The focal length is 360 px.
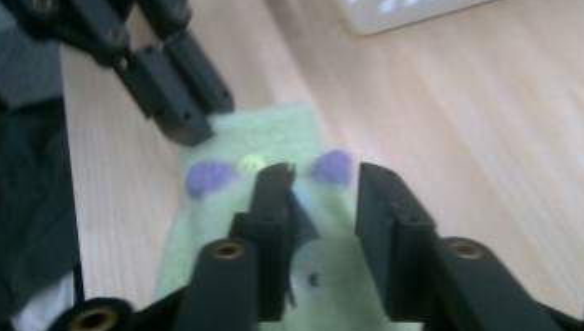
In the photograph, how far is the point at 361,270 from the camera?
9.5 cm

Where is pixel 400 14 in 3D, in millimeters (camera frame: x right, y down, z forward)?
(61, -85, 203)

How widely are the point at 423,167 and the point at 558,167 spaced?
0.065 meters

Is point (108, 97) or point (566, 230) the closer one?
point (566, 230)

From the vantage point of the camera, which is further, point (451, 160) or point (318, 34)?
point (318, 34)

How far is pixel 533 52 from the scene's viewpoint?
0.673 ft

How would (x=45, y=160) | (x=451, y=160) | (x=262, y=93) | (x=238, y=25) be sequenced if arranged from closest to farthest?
(x=451, y=160) → (x=262, y=93) → (x=238, y=25) → (x=45, y=160)

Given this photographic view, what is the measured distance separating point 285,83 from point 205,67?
62 millimetres

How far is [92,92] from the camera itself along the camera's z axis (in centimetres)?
20.2

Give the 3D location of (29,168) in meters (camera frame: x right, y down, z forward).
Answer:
(-0.201, 0.003, 0.274)

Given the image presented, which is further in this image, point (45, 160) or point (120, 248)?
point (45, 160)

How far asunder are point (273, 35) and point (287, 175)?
0.145 m

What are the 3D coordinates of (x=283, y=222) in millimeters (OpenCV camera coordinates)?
(-2, 11, 73)

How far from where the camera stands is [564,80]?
7.71 inches

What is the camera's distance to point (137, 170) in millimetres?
179

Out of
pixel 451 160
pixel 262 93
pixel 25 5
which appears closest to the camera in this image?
pixel 25 5

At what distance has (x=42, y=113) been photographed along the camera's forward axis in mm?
361

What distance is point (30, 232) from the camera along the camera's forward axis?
24.9 centimetres

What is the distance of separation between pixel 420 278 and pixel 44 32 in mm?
134

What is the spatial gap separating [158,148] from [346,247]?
0.408 ft

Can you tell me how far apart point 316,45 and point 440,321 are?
0.178 metres

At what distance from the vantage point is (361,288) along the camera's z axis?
0.307 ft

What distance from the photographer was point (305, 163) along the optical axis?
0.363ft
